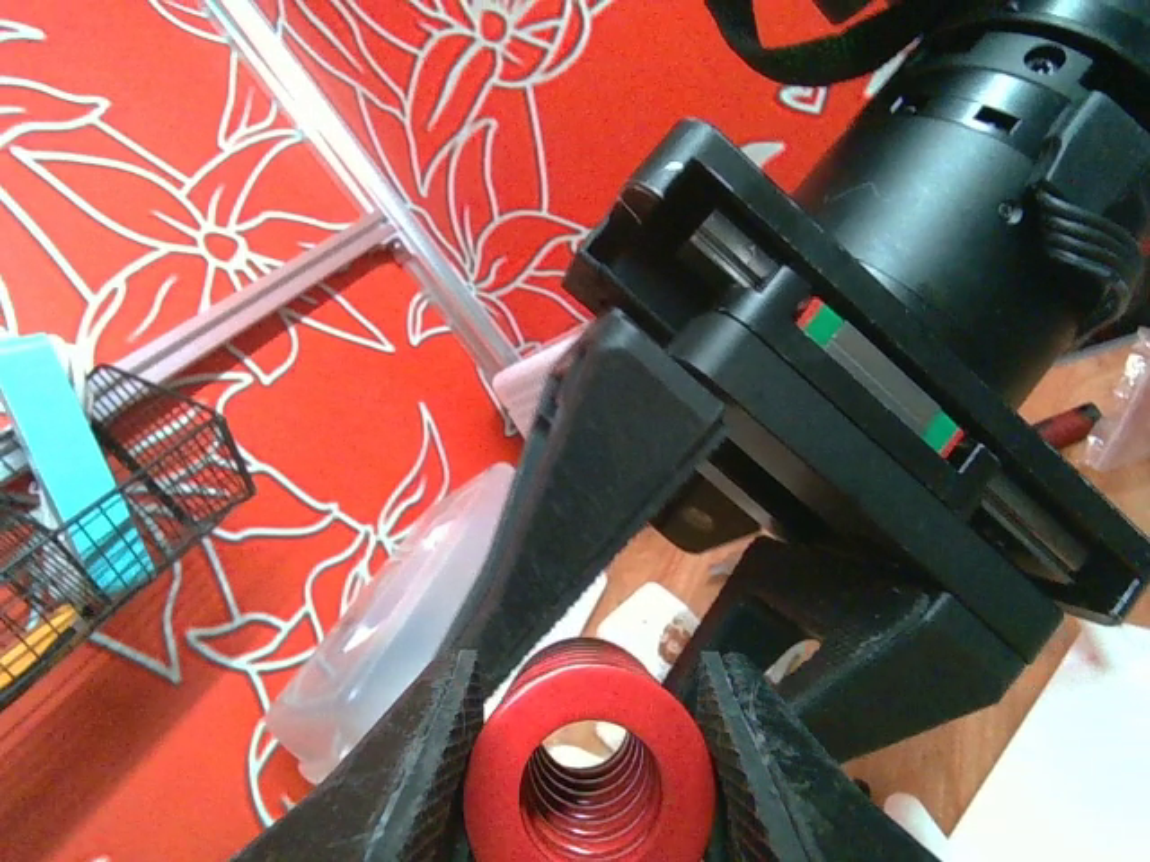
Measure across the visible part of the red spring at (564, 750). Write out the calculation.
Real size: about 2.7 cm
Edge pixels: (473, 750), (705, 750)
Apparent size = 705 - 473 = 232 px
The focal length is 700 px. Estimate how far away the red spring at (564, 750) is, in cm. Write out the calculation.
Depth = focal length * real size / apparent size = 700 * 2.7 / 232 = 8.1 cm
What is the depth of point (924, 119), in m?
0.11
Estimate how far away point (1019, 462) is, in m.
0.10
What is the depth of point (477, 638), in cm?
10.4
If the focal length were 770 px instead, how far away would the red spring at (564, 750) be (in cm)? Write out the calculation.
Depth = focal length * real size / apparent size = 770 * 2.7 / 232 = 9.0 cm
